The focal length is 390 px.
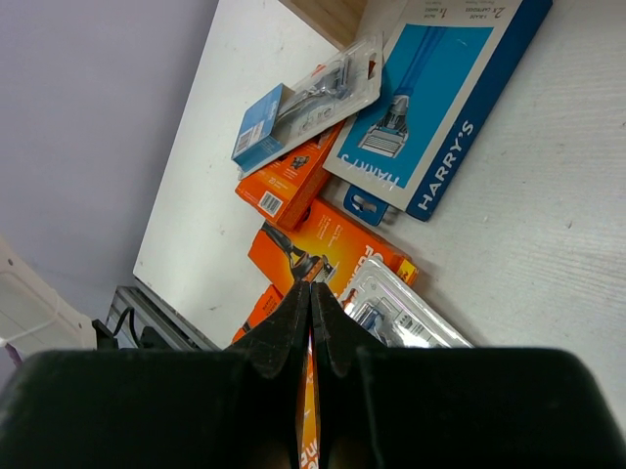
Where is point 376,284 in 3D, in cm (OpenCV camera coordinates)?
(5.1, 4.1, 30.6)

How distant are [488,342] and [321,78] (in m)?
0.284

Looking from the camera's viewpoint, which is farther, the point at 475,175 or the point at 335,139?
the point at 335,139

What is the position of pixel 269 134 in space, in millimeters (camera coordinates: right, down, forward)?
(-42, -100, 392)

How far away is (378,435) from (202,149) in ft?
2.217

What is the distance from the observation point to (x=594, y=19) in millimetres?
261

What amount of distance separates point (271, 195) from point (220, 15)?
1.785 ft

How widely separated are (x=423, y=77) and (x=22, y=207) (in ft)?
2.236

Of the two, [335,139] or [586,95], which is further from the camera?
[335,139]

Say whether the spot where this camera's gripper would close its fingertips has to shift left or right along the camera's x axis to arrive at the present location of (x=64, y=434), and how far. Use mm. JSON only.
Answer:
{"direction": "left", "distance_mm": 16}

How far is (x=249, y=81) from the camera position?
59.5 centimetres

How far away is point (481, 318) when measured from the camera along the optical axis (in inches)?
10.53

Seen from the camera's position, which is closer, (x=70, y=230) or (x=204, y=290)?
(x=204, y=290)

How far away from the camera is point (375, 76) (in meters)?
0.339

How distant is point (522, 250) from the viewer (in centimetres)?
25.9

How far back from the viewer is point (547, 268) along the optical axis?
245 millimetres

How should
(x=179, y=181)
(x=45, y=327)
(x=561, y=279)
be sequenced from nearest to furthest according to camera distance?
(x=561, y=279) → (x=45, y=327) → (x=179, y=181)

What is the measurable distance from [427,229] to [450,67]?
127 mm

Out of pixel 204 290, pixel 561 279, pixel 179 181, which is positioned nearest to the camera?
pixel 561 279

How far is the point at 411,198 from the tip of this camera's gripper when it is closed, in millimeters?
168

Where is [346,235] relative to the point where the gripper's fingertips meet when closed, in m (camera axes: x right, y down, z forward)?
(0.035, -0.016, 0.194)

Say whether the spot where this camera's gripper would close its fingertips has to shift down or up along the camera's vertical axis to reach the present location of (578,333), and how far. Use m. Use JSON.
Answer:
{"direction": "down", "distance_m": 0.041}

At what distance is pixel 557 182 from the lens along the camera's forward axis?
0.253 m

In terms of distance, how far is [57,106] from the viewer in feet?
2.156

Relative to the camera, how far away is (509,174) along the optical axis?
277 mm

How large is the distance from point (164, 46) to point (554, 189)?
754 mm

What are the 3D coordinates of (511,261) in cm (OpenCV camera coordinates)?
(13.7, 1.9, 26.2)
